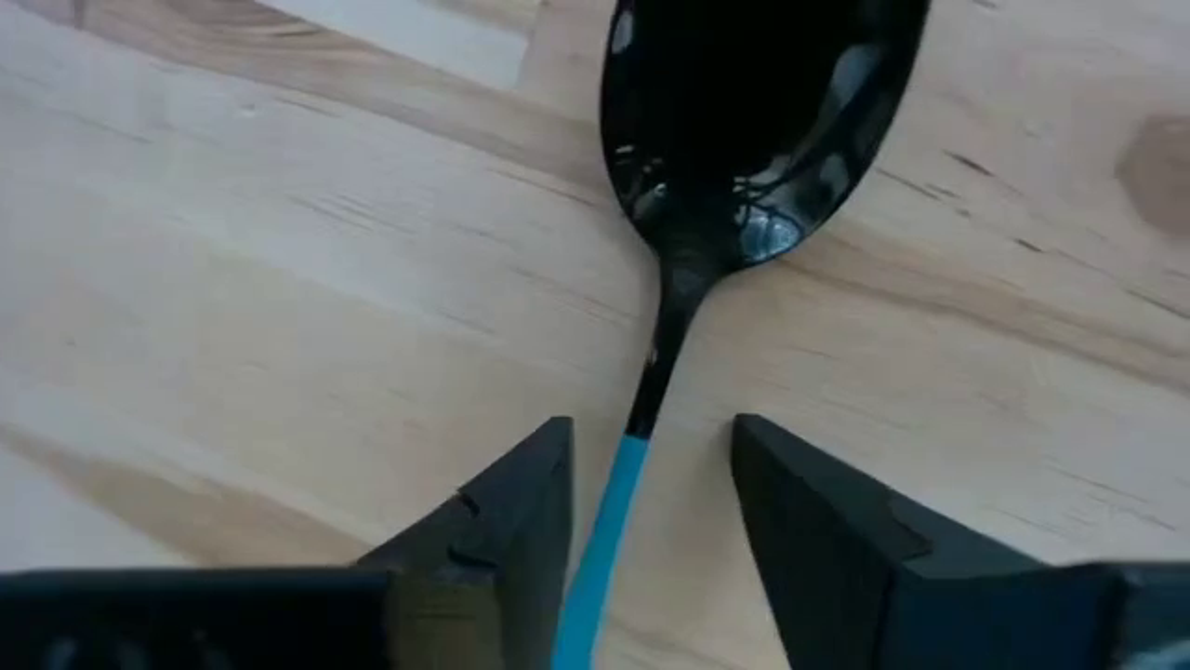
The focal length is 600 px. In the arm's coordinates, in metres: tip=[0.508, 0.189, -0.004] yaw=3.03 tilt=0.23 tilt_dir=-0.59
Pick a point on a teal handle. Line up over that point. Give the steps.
Teal handle: at (577, 639)
Spot straight below the gripper: (662, 439)
Offset right in the image ≈ -0.016 m
Offset up in the image ≈ -0.043 m
Image right, in the arm's axes = (cos(yaw), sin(yaw)) = (cos(3.03), sin(3.03)) = (-0.994, 0.111)
Image up, in the arm's axes = (-sin(yaw), cos(yaw)) = (-0.111, -0.994)
Move = offset right * image right + offset up * image up = -0.016 * (-0.994, 0.111) + (-0.043) * (-0.111, -0.994) = (0.021, 0.041) m
Target = tip + move = (0.508, 0.189) + (0.021, 0.041) = (0.529, 0.230) m
Distance to move = sqrt(0.021^2 + 0.041^2) = 0.046 m
Lined up before moving (within 0.02 m)? 0.046 >= 0.02, so no
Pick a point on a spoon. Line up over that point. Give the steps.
Spoon: at (753, 84)
Spot straight below the gripper: (662, 439)
Offset right in the image ≈ 0.013 m
Offset up in the image ≈ 0.058 m
Image right, in the arm's axes = (cos(yaw), sin(yaw)) = (cos(3.03), sin(3.03)) = (-0.994, 0.111)
Image up, in the arm's axes = (-sin(yaw), cos(yaw)) = (-0.111, -0.994)
Move = offset right * image right + offset up * image up = 0.013 * (-0.994, 0.111) + 0.058 * (-0.111, -0.994) = (-0.019, -0.056) m
Target = tip + move = (0.508, 0.189) + (-0.019, -0.056) = (0.489, 0.133) m
Distance to move = sqrt((-0.019)^2 + (-0.056)^2) = 0.059 m
Lined up before moving (within 0.02 m)? 0.059 >= 0.02, so no
